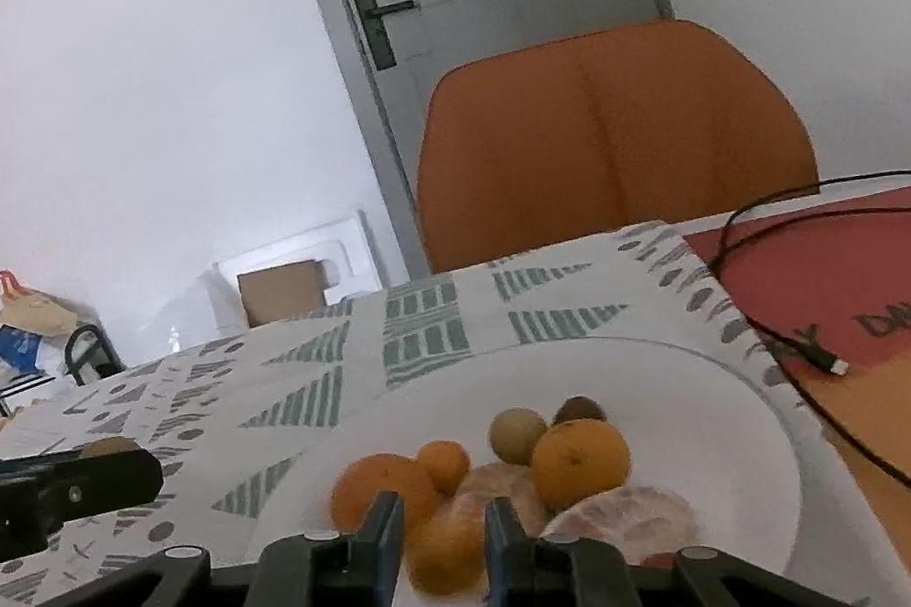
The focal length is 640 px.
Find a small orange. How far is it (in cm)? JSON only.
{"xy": [445, 460], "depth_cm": 26.6}
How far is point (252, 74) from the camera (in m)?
1.530
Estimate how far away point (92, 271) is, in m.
1.765
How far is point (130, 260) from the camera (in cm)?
175.3
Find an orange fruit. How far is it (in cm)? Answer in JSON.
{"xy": [583, 460], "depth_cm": 23.1}
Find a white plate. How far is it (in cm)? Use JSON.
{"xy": [702, 433], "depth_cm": 23.4}
